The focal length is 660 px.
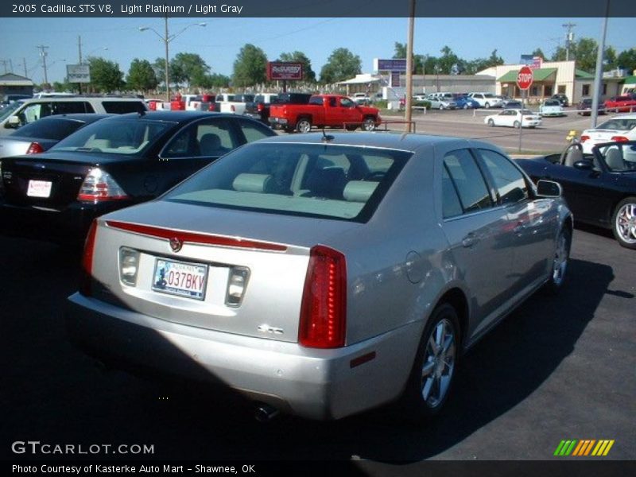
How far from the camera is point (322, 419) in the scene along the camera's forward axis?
2963mm

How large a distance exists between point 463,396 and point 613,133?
53.9 ft

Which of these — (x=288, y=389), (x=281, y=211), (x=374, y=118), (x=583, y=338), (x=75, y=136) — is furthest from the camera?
(x=374, y=118)

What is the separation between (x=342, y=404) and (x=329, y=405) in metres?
0.08

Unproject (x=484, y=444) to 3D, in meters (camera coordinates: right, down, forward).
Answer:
(0.90, 1.11, 3.56)

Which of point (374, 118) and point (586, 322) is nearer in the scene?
point (586, 322)

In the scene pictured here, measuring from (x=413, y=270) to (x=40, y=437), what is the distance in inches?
84.9

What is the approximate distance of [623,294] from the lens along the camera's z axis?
6.50 meters

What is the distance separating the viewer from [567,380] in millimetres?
4441

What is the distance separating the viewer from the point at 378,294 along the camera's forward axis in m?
3.14

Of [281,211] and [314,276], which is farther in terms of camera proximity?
[281,211]

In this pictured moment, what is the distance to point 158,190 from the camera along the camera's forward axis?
22.0 ft

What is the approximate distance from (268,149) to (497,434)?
90.0 inches

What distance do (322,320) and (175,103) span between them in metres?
37.8

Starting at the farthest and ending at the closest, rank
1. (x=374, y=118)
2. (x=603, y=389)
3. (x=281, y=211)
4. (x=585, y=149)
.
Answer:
(x=374, y=118) > (x=585, y=149) > (x=603, y=389) > (x=281, y=211)

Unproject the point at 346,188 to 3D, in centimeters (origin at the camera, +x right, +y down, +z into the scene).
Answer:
(16, -30, 383)

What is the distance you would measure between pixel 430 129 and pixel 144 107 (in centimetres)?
2821

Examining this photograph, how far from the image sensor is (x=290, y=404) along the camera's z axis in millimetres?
2943

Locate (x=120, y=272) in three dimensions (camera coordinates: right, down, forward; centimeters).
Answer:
(-104, 18, 345)

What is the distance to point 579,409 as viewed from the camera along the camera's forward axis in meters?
4.02

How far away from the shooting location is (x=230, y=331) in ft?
10.1

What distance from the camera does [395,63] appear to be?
77.9 metres
